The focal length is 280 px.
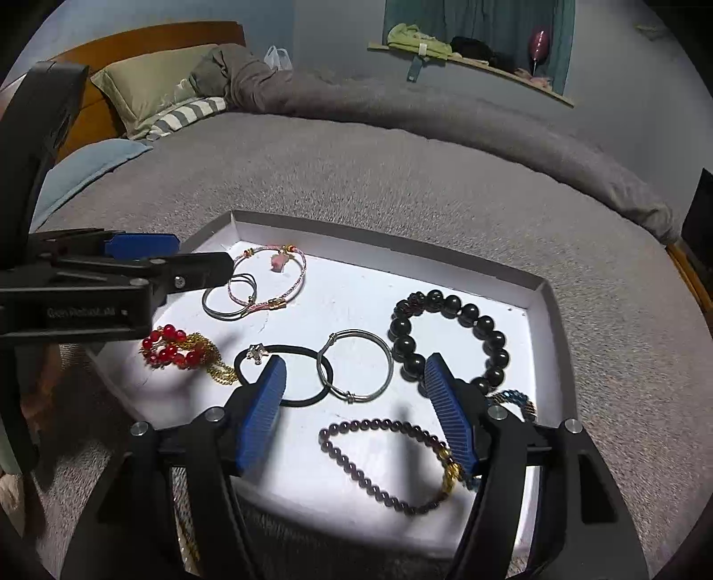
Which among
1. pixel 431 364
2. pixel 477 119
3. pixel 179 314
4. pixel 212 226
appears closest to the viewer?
pixel 431 364

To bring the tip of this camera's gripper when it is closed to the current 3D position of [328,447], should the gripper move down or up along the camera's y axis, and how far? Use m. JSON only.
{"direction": "down", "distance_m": 0.045}

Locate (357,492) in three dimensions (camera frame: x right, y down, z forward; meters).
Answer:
(0.002, 0.100, 0.110)

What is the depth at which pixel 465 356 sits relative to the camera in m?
0.170

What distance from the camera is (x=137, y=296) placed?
6.8cm

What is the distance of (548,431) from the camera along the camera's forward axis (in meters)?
0.063

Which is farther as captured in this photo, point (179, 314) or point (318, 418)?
point (179, 314)

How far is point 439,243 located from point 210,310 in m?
0.216

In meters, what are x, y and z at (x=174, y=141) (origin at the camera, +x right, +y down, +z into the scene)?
(-0.506, -0.426, 0.568)

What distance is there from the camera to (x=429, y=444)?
0.128 meters

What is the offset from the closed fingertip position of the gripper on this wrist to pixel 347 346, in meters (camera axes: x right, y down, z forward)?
(-0.005, -0.001, 0.045)

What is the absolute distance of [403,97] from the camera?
57.0cm

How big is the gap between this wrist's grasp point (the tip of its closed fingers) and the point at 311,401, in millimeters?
38

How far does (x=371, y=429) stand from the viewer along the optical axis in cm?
13.6

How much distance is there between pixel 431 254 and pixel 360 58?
7.278ft

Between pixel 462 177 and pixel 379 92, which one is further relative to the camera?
pixel 379 92

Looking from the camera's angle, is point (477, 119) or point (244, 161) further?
point (477, 119)

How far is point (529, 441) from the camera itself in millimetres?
61

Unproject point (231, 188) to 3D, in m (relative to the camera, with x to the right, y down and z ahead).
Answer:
(-0.171, -0.145, 0.338)

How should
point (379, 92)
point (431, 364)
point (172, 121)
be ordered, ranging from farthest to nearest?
point (172, 121)
point (379, 92)
point (431, 364)

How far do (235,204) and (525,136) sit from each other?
660 mm

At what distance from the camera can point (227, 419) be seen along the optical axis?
71 millimetres

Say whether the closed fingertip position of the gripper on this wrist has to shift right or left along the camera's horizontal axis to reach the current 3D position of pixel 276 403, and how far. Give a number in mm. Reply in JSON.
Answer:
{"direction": "left", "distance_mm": 32}

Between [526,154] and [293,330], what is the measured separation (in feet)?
2.183

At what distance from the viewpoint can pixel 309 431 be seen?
0.134 metres

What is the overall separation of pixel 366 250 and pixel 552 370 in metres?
0.167

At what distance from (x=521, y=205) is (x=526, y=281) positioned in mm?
250
